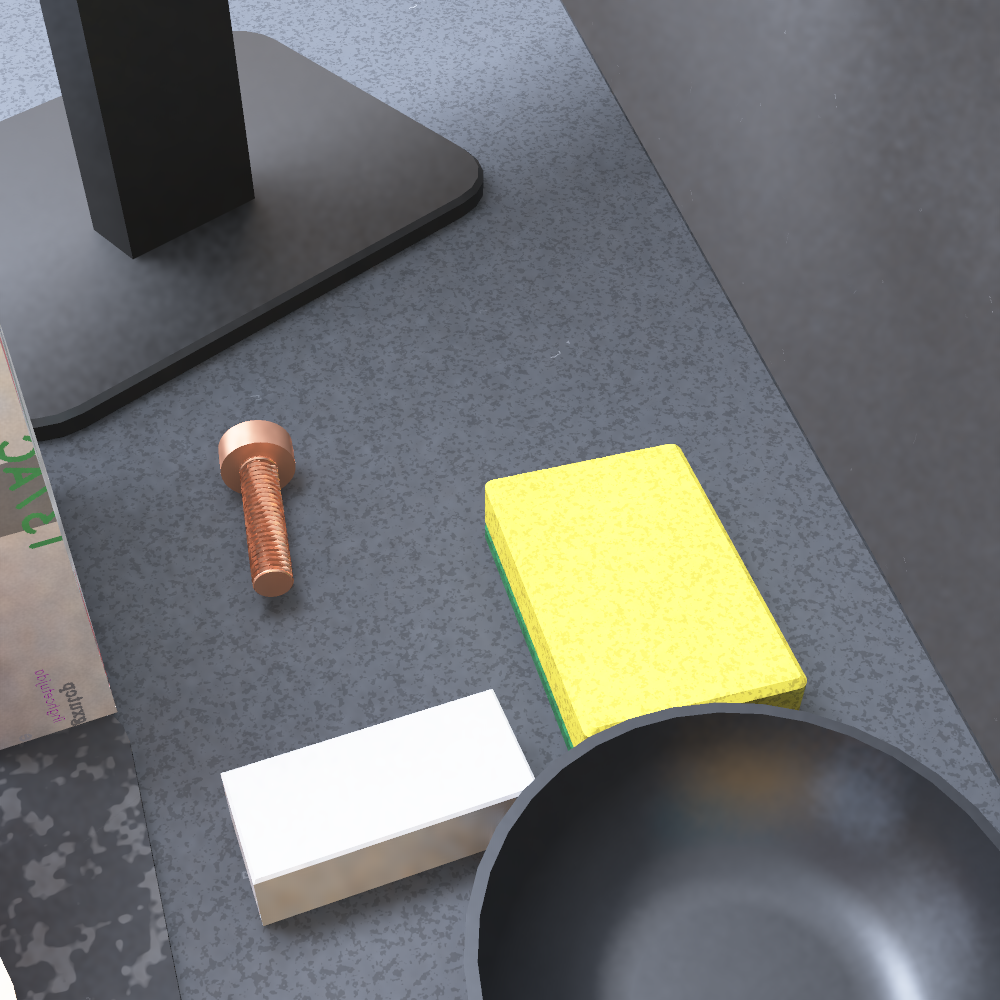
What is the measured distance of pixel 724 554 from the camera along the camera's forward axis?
1.295 ft

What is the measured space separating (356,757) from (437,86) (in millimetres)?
357

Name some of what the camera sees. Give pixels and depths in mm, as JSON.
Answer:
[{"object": "sponge", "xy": [633, 592], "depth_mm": 385}]

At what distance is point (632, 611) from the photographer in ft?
1.25

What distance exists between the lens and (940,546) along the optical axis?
69.9cm

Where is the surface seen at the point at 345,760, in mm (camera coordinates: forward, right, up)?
(350, -38, -64)

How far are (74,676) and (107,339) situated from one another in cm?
15.2

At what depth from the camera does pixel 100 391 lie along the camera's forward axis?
0.46 m

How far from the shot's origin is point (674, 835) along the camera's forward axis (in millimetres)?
349

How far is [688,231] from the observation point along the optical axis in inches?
21.29

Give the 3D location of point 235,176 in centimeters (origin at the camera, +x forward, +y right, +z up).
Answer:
(52.2, -9.8, 11.9)

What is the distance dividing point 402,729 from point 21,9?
457 millimetres

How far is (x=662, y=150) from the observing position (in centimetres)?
101.6

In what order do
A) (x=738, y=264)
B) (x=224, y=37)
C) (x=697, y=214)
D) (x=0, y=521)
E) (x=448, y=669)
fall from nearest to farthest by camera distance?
1. (x=0, y=521)
2. (x=448, y=669)
3. (x=224, y=37)
4. (x=738, y=264)
5. (x=697, y=214)

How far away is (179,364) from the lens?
47.5 cm

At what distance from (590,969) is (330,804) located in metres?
0.07

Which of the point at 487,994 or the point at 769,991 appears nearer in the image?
the point at 487,994

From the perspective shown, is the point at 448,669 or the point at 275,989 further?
the point at 448,669
